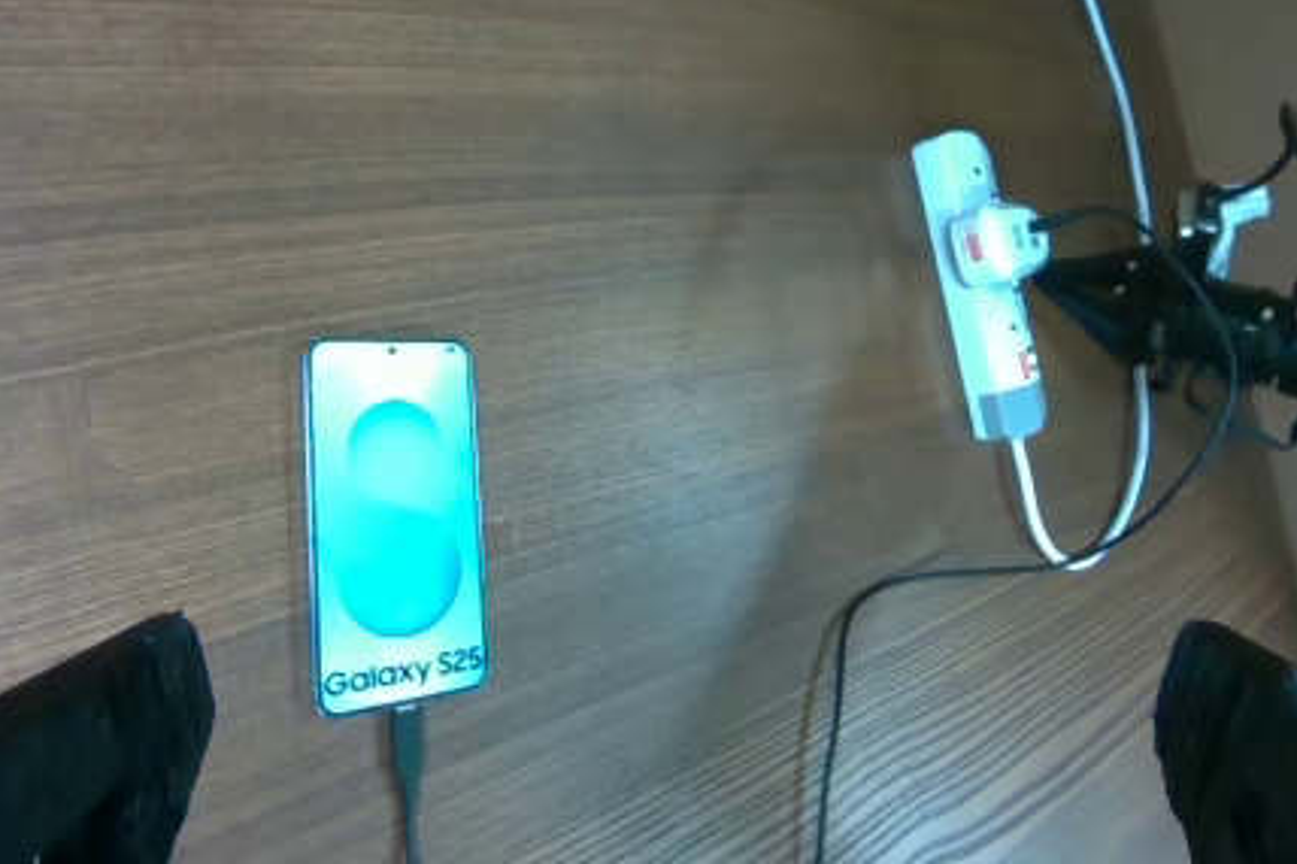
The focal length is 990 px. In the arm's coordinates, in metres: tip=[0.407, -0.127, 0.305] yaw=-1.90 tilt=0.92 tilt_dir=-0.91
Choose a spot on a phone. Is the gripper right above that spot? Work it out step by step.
Phone: at (398, 577)
Where the gripper would land: (158, 606)
Error right in the picture ≈ 0.084 m
Error up in the picture ≈ 0.012 m
Picture right, in the arm's axes = (cos(yaw), sin(yaw)) = (cos(-1.90), sin(-1.90)) = (-0.323, -0.946)
Picture up, in the arm's axes = (-sin(yaw), cos(yaw)) = (0.946, -0.323)
Move = error right × picture right + error up × picture up = 0.084 × (-0.323, -0.946) + 0.012 × (0.946, -0.323) = (-0.016, -0.083) m
Goal = tip + move = (0.407, -0.127) + (-0.016, -0.083) = (0.391, -0.210) m
Distance to move = √((-0.016)² + (-0.083)²) = 0.085 m
Lined up (within 0.02 m)? 0.085 ≥ 0.02, so no
